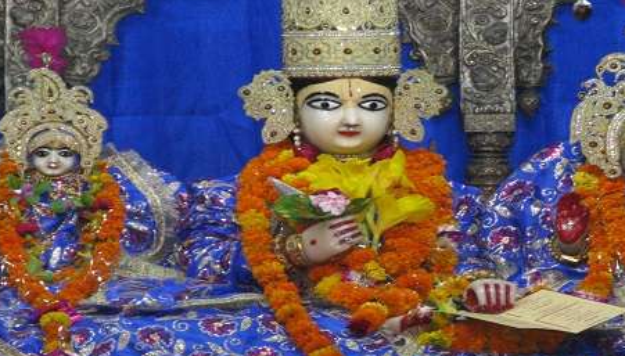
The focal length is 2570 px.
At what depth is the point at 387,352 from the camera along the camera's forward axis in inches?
359

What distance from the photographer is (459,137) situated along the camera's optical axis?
34.8 feet

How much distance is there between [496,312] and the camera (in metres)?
9.03

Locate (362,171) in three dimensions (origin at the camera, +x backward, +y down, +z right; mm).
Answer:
(-9629, -26, 187)

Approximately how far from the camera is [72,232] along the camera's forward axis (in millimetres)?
9886

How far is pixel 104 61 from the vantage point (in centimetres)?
1052

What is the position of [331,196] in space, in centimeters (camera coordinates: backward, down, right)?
(-935, 7, 7)

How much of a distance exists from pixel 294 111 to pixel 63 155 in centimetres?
91

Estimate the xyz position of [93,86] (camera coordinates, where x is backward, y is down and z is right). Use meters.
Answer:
(-10.53, -0.38, -0.90)

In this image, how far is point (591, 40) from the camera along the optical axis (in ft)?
34.7

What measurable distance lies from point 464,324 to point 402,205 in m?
0.59

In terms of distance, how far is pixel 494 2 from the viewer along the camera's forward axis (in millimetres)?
10533

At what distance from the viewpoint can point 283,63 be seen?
9786 mm

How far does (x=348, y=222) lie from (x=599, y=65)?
1107 millimetres

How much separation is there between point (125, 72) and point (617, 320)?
2.49 metres

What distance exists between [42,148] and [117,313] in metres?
0.83

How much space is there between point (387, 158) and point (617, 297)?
1.01 m

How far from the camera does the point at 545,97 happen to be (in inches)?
418
